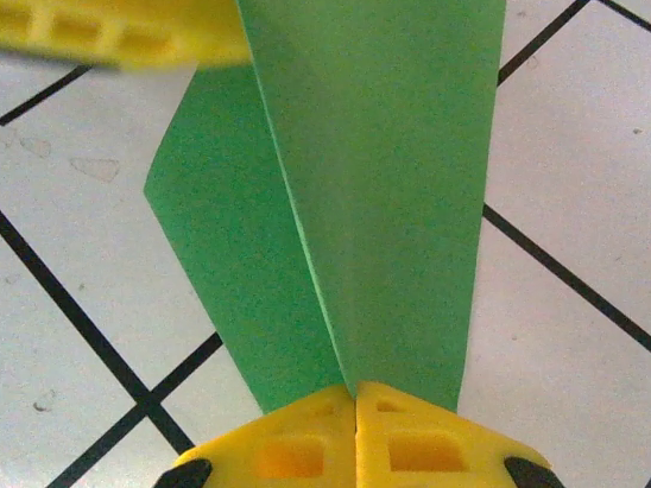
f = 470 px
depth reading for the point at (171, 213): 13.5 cm
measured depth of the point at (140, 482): 11.0 cm
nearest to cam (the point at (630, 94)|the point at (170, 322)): the point at (170, 322)
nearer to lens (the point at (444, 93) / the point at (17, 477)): the point at (17, 477)
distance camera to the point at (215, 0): 8.8 cm
